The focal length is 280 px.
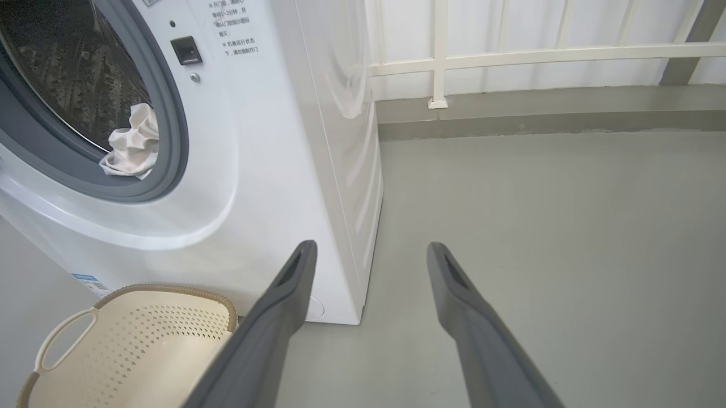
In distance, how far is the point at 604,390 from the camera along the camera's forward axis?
1.085ft

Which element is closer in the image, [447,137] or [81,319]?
[81,319]

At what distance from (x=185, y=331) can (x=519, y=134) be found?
0.984 metres

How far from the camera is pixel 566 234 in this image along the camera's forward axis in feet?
1.769

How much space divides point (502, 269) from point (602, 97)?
76.7 centimetres

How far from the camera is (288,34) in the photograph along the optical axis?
21.0cm

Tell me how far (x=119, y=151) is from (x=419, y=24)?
2.643 ft

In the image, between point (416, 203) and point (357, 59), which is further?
point (416, 203)

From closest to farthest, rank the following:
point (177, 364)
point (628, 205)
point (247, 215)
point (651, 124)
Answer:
1. point (247, 215)
2. point (177, 364)
3. point (628, 205)
4. point (651, 124)

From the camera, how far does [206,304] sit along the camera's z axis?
0.416m

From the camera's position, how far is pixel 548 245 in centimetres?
52.7

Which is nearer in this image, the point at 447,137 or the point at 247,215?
the point at 247,215

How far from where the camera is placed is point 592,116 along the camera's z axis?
0.783m

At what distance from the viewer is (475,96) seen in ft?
3.138

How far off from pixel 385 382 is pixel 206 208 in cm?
34.1

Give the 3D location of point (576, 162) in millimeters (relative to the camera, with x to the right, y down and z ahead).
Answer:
(564, -101, 707)

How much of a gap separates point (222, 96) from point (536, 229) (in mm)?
604

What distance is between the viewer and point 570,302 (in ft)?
1.415

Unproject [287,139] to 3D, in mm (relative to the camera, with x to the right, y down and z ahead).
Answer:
(-67, -55, 245)

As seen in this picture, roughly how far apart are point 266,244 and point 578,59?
3.375 feet

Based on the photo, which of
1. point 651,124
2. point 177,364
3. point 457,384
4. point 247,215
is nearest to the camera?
point 247,215

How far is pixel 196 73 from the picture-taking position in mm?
235

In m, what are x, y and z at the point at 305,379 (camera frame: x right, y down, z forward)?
(-0.086, 0.268, 0.404)
